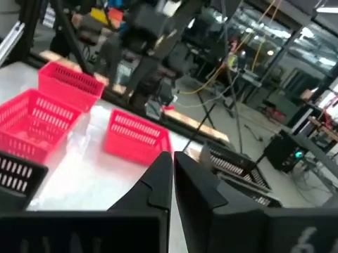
So how far away from us is the red baskets at pixel x=27, y=122 in this picture (m)? Use a full sentence.
Answer: Measured from the camera, the red baskets at pixel x=27, y=122 is 0.43 metres away.
I'm trying to figure out if the surface at x=86, y=94 or the surface at x=248, y=135 is closer to the camera. Which? Use a full sentence.
Answer: In this photo, of the surface at x=86, y=94 and the surface at x=248, y=135, the one closer to the camera is the surface at x=86, y=94.
The surface at x=289, y=182 or the surface at x=222, y=96, which one's closer? Use a full sentence.
Answer: Comparing the surface at x=222, y=96 with the surface at x=289, y=182, the nearer to the camera is the surface at x=289, y=182.
